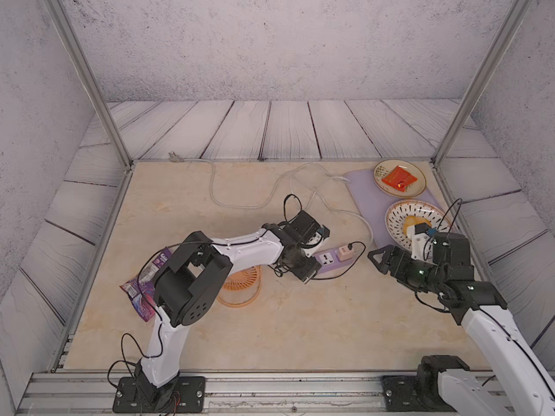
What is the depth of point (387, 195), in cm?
110.3
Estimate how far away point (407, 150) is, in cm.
124.2
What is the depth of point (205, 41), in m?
0.936
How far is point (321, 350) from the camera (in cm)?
81.3
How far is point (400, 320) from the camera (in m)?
0.857
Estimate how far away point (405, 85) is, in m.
1.039
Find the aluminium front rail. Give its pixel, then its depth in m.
(230, 394), 0.757 m
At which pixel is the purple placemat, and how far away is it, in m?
(373, 203), 1.093 m
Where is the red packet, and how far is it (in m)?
(400, 177), 1.143 m
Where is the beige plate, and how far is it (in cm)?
(414, 189), 112.6 cm
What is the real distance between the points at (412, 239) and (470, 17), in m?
0.629
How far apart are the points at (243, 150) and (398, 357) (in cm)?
81.0
